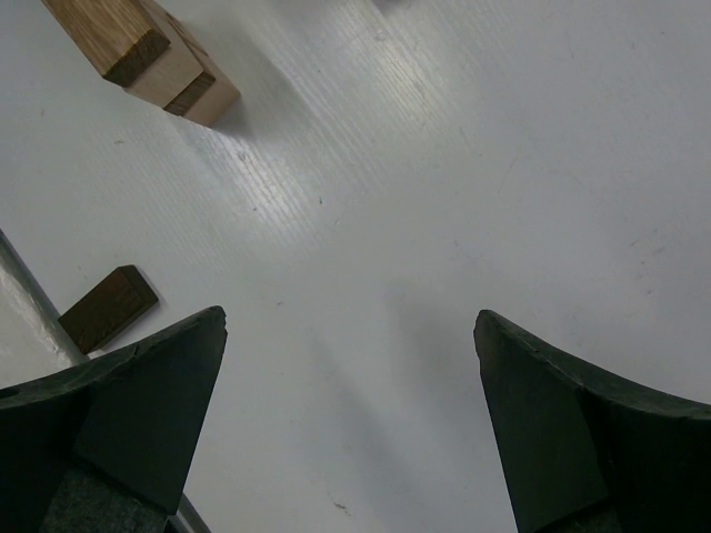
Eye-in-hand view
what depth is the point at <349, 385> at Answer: 27.0 centimeters
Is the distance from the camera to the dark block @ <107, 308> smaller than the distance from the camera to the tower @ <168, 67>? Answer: no
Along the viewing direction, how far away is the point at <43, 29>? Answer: 27.6 centimeters
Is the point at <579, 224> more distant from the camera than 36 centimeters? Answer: no
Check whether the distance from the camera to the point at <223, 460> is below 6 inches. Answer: no
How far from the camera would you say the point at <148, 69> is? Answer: 19.2 centimeters
